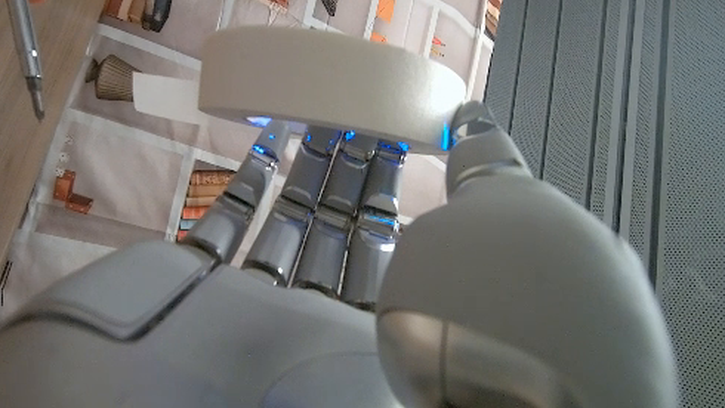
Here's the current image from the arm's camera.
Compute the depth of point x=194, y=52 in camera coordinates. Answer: From where the picture was taken, point x=194, y=52 is about 591 mm away.
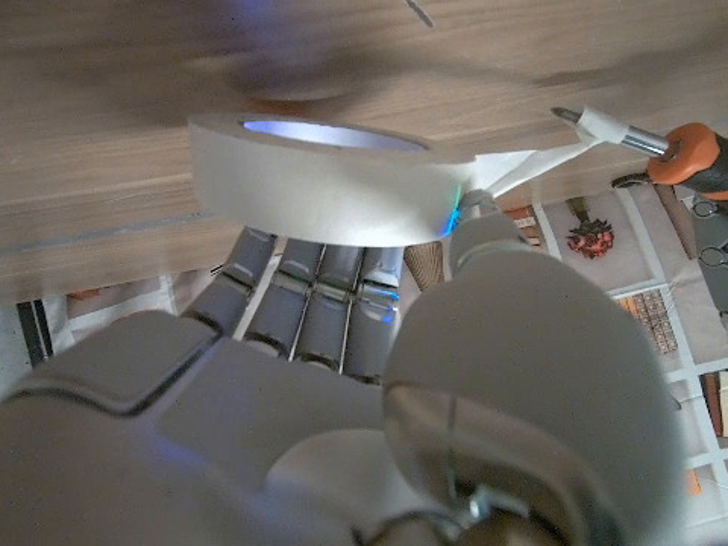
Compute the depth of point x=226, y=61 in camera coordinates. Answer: From where the picture was taken, point x=226, y=61 is about 142 mm away.
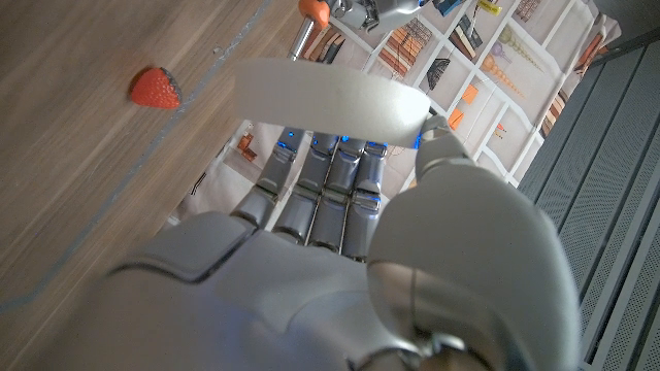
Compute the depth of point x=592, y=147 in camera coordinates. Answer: From where the picture was taken, point x=592, y=147 is about 1423 mm away.
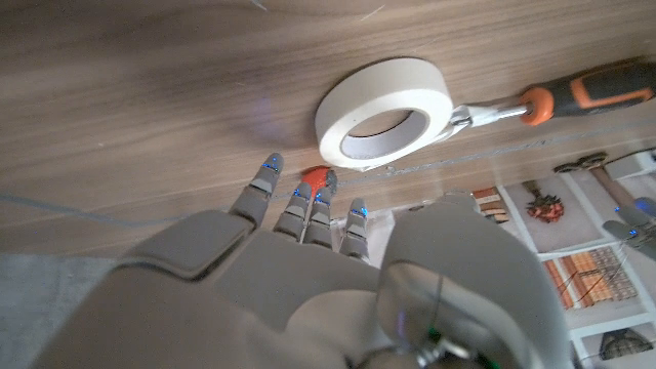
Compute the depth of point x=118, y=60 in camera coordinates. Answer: From where the picture was taken, point x=118, y=60 is about 122 mm away.
